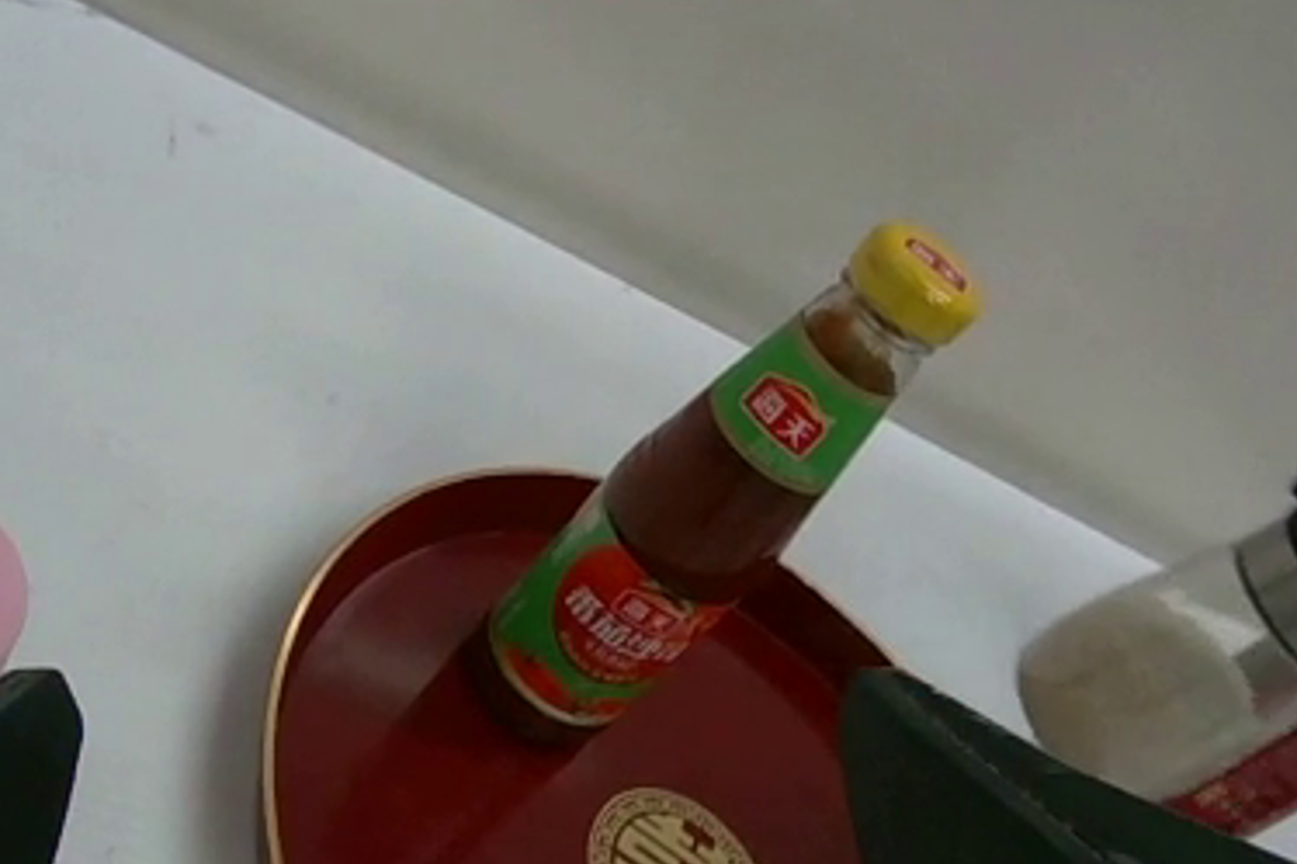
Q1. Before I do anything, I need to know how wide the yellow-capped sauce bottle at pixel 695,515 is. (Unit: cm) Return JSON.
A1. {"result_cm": 4.5}

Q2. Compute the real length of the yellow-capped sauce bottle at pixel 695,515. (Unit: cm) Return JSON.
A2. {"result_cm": 18.8}

